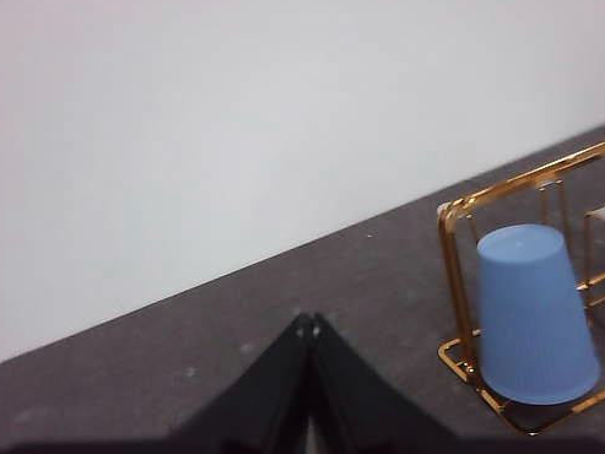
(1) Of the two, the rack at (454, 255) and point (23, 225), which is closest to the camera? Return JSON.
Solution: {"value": "rack at (454, 255)"}
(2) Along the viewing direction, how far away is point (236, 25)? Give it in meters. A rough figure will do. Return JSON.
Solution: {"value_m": 0.70}
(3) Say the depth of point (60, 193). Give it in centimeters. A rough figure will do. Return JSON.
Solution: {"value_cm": 70}
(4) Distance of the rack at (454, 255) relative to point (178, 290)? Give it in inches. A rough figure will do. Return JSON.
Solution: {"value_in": 18}
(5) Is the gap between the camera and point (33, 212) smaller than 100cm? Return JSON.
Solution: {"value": true}
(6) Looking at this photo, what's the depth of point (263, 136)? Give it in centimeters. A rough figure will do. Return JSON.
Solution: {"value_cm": 75}
